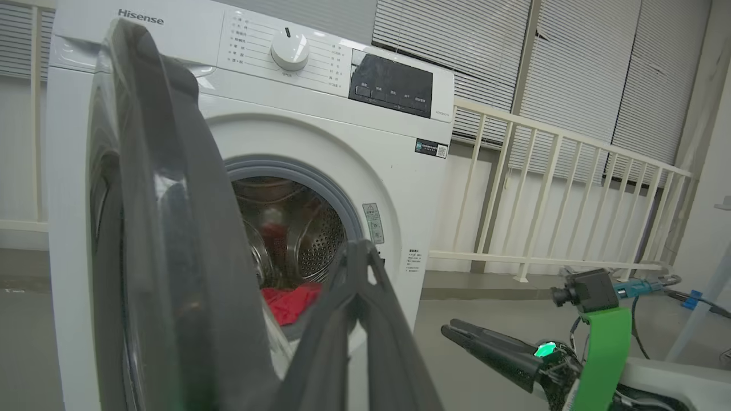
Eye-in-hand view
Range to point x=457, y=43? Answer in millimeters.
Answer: 1089 millimeters.
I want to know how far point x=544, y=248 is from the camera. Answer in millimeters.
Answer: The depth is 1464 millimeters.
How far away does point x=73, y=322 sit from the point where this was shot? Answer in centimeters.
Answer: 36 centimeters or so.
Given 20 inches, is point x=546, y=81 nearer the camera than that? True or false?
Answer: false
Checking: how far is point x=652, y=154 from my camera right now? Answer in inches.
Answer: Maybe 56 inches.
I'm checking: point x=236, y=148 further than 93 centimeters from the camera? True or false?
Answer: false
